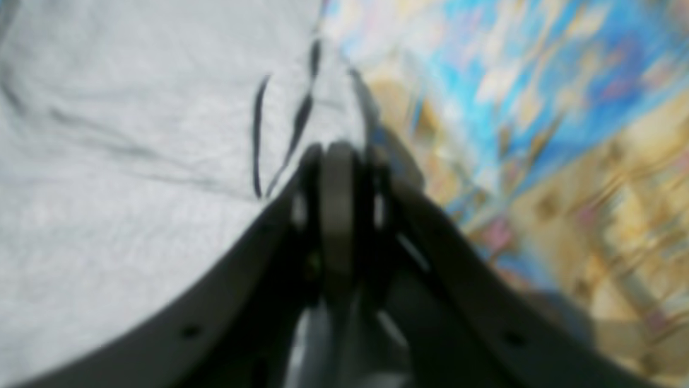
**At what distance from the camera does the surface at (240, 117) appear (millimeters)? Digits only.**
166

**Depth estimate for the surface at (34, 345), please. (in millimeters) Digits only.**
160

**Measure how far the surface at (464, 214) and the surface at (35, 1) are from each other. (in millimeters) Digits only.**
223

